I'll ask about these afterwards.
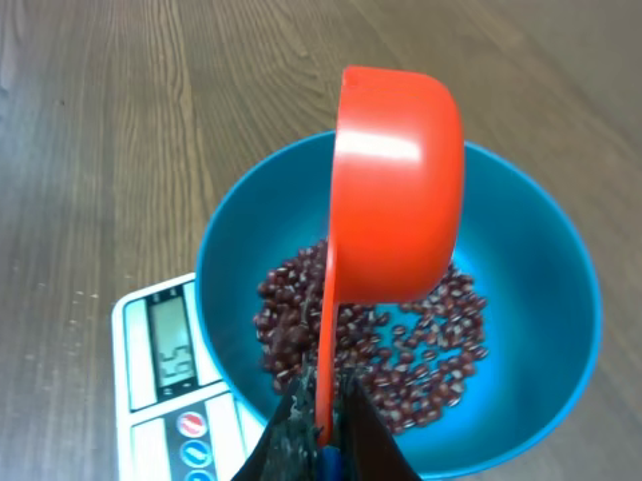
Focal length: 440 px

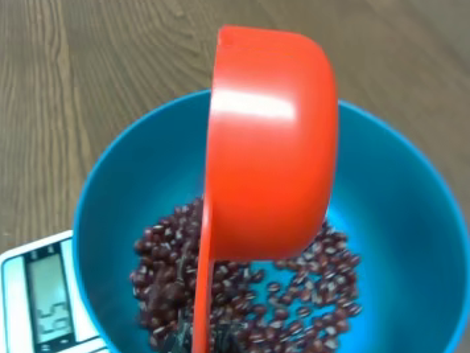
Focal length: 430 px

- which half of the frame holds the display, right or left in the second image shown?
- left
